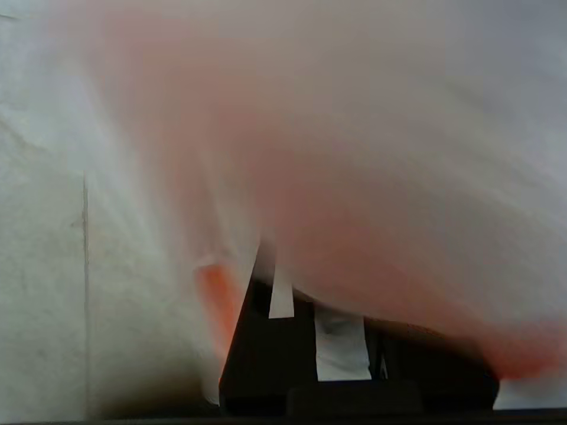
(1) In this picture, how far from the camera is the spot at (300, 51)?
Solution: 6.9in
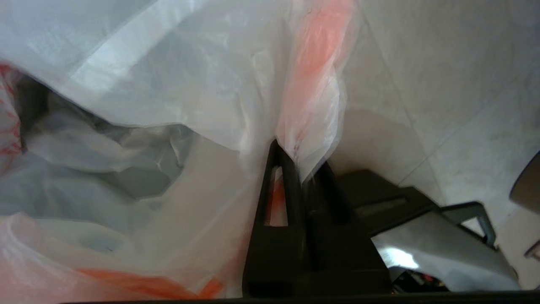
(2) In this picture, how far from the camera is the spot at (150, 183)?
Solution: 18.3in
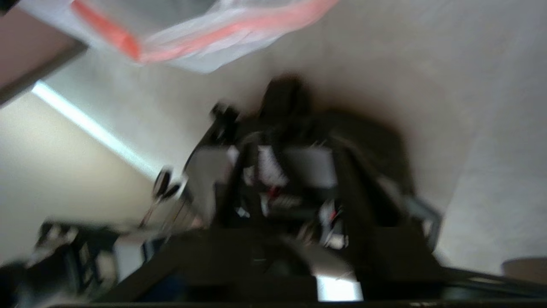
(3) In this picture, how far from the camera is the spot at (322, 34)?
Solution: 21.0in
